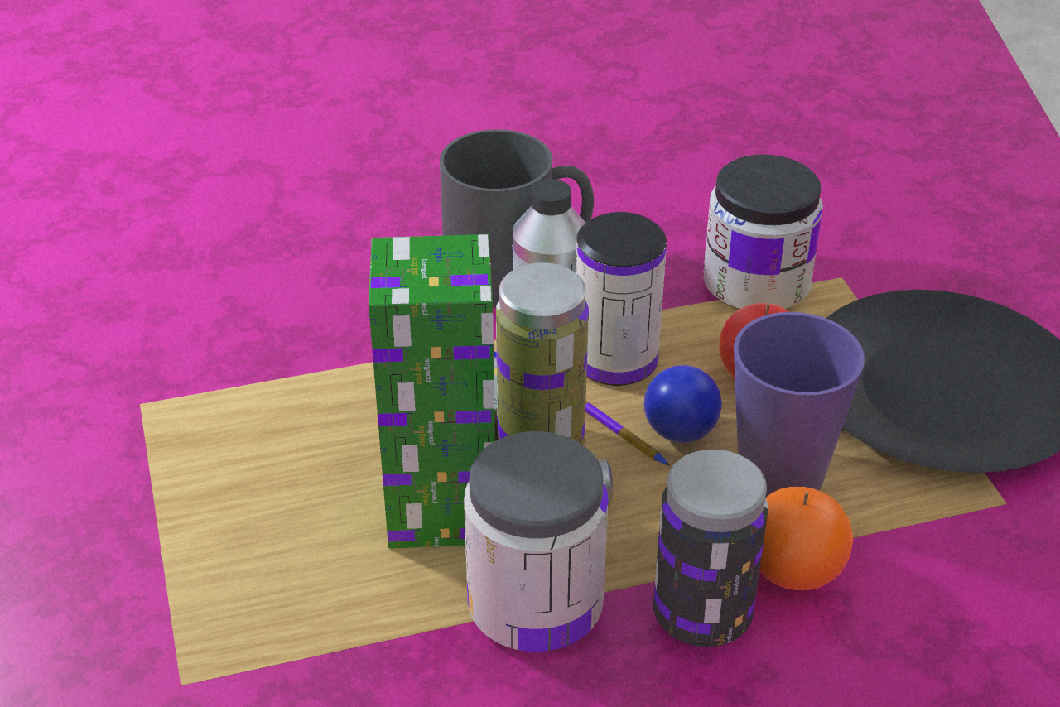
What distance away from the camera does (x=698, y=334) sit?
125.0 centimetres

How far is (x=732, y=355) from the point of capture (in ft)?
3.847

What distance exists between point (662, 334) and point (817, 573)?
300mm

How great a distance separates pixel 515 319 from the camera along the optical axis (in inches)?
40.98

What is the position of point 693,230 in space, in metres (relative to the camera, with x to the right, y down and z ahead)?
(0.142, -0.107, 1.360)

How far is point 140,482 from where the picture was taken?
1.121m

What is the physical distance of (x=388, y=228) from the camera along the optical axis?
1.362 metres

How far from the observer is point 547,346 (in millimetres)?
1045

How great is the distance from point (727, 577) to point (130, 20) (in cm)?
100.8

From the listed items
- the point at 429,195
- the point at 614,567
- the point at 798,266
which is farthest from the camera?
the point at 429,195

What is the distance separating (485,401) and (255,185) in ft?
1.681

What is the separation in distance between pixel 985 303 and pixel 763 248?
19.1 centimetres

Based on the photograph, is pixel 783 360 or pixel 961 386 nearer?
pixel 783 360

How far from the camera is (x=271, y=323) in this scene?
1.261 m

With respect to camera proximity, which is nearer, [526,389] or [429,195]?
[526,389]

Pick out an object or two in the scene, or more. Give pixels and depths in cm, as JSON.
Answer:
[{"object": "can", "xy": [622, 295], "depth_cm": 114.0}, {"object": "pen", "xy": [624, 433], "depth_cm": 115.1}]

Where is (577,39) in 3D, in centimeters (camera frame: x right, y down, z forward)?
(4.9, -32.6, 162.2)

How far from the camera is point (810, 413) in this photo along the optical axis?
103.5 cm
